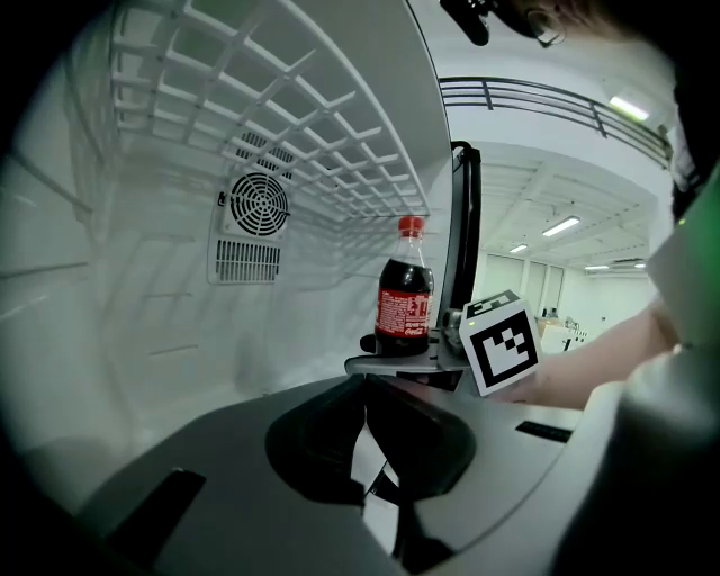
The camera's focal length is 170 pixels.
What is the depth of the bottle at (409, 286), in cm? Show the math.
Actual size ≈ 5.3 cm
Edges: (379, 284), (432, 289)
Size in pixels = √((432 - 379)² + (289 - 284)²) = 53 px
Depth = focal length · actual size / size in pixels = 170 · 5.3 / 53 = 17.0 cm
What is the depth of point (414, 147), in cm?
22.1
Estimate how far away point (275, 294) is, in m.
0.235
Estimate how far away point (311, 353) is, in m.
0.312
